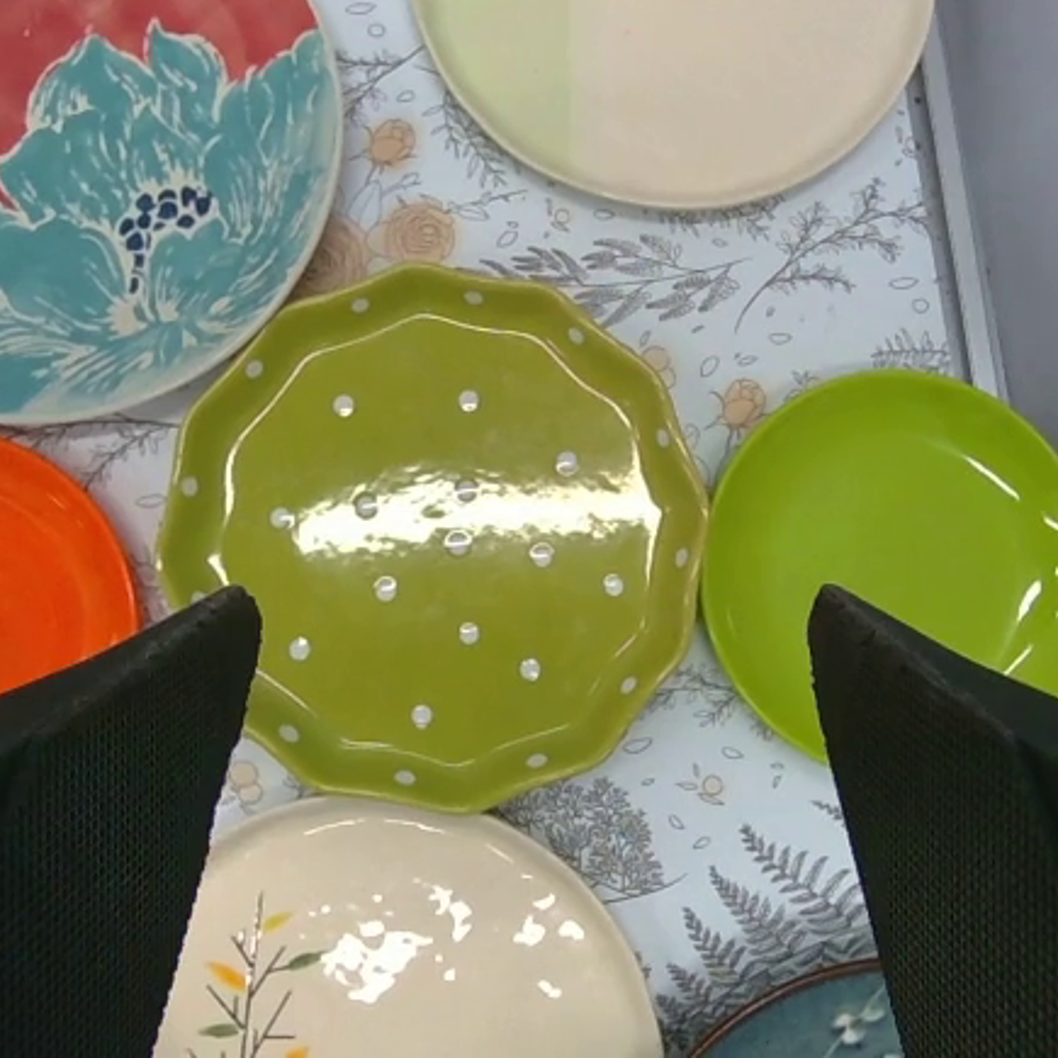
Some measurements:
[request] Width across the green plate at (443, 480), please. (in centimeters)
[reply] My estimate is 18.9 centimeters.
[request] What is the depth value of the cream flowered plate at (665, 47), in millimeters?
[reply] About 377 millimeters.
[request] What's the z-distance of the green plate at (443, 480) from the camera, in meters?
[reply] The camera is 0.356 meters from the green plate at (443, 480).
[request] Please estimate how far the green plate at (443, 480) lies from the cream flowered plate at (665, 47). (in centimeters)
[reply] They're about 19.3 centimeters apart.
